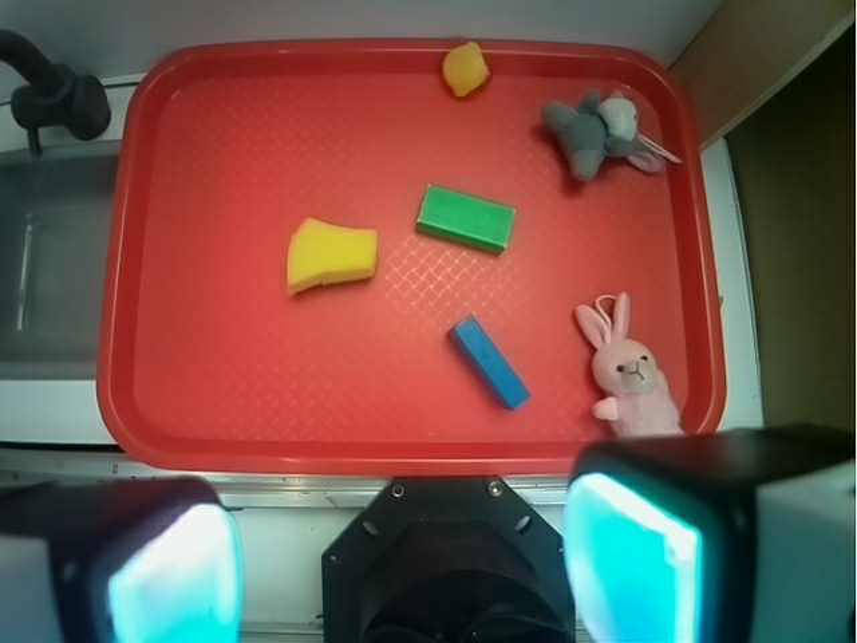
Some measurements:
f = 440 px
how wide would u say the big red textured plastic tray seen at x=146, y=268 is Width-wise, the big red textured plastic tray seen at x=146, y=268 comes in at 0.409 m.
Give me the depth of the big red textured plastic tray seen at x=146, y=268. Along the camera's viewing axis, the big red textured plastic tray seen at x=146, y=268 is 0.301 m out.
